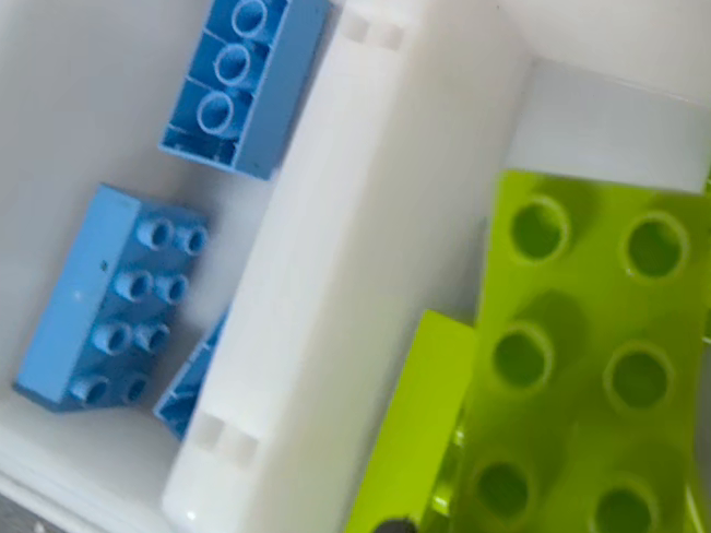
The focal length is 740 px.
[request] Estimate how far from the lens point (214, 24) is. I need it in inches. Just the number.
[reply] 10.4
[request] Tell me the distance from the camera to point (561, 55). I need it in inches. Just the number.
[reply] 8.3
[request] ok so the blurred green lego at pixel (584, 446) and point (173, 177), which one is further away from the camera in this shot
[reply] point (173, 177)
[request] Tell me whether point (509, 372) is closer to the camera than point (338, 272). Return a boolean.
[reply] True
